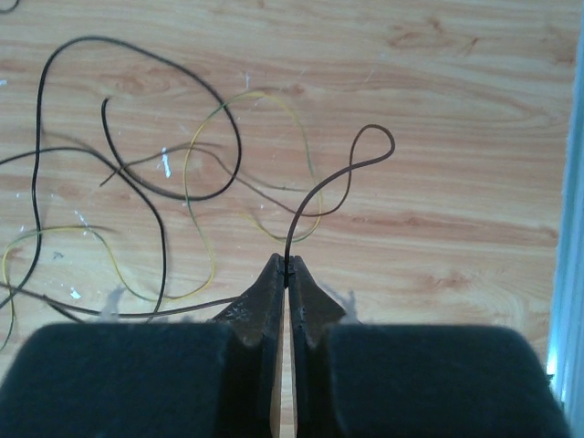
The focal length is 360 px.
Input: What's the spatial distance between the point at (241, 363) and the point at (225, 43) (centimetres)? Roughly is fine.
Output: They're about 32 centimetres apart.
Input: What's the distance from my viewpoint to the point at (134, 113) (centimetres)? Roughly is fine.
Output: Approximately 31 centimetres.
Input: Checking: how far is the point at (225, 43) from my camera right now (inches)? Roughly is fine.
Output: Looks like 12 inches.
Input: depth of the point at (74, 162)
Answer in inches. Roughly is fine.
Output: 12 inches, roughly.
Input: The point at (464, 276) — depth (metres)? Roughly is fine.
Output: I'd say 0.34 metres.
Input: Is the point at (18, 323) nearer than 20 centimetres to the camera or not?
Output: no
